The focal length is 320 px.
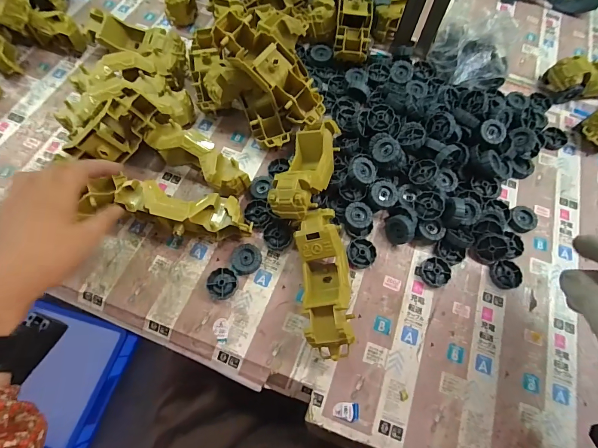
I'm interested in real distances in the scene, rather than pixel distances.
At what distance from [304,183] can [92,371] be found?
0.87m

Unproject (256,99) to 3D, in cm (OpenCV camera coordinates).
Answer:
(-6.4, -19.1, 47.9)

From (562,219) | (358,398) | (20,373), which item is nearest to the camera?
(20,373)

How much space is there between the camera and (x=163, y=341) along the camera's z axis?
0.40 m

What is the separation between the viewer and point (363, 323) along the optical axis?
0.40m

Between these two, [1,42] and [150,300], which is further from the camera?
[1,42]

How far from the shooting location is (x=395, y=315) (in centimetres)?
40.9

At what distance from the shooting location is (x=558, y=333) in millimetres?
403

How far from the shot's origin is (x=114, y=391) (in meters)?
1.00

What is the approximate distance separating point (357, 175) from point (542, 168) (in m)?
0.31

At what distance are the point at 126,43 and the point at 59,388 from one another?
0.87 m

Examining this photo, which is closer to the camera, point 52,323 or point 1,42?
point 52,323

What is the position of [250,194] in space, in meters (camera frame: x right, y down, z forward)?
(-0.069, -0.044, 0.457)

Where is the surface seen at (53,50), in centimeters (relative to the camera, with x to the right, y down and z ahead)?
(-44.1, -31.3, 57.0)

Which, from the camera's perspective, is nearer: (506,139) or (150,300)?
(150,300)

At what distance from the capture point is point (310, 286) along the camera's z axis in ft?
1.31

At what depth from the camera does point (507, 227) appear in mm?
441

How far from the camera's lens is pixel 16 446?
0.26 m

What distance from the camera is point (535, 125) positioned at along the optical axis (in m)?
0.50

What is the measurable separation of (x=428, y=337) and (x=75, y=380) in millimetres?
934

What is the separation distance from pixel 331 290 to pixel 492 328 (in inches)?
8.50

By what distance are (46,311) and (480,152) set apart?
1.05 meters

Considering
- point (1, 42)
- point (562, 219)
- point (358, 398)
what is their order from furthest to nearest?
point (1, 42) > point (562, 219) > point (358, 398)
